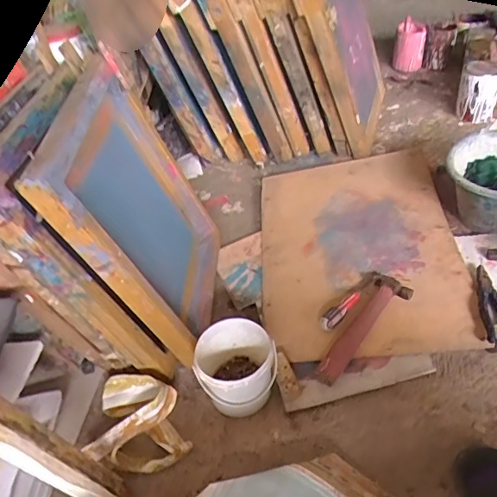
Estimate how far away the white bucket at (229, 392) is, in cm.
82.4
